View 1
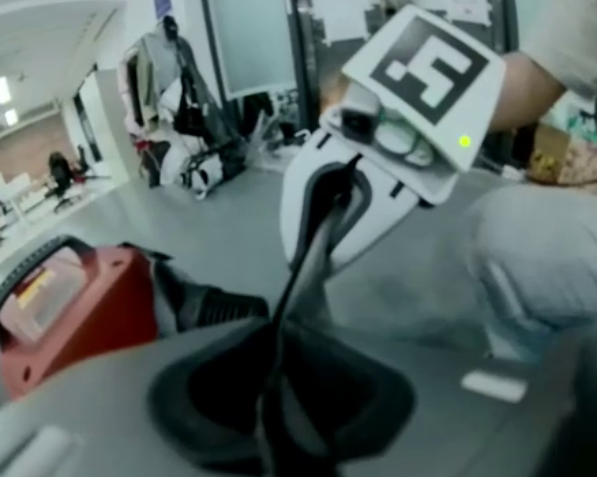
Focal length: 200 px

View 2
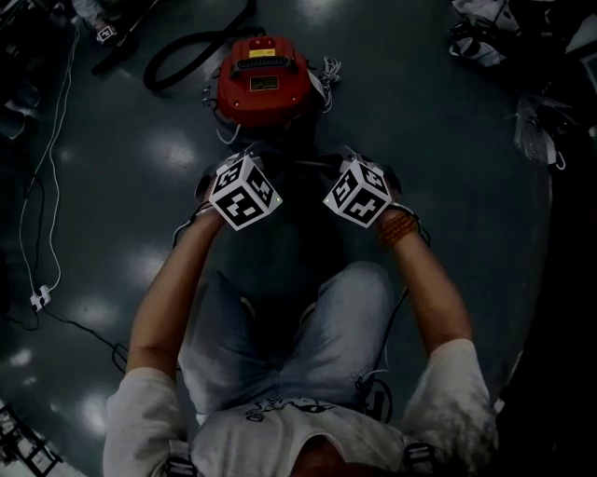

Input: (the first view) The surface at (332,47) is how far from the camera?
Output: Approx. 123 centimeters
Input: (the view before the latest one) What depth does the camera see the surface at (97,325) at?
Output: Approx. 10 centimeters
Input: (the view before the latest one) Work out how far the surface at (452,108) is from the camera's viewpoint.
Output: Approx. 8 centimeters
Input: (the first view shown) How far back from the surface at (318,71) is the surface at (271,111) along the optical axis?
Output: Approx. 55 centimeters
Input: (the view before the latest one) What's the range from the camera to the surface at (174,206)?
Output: Approx. 133 centimeters
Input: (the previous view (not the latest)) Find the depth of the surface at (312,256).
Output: Approx. 14 centimeters
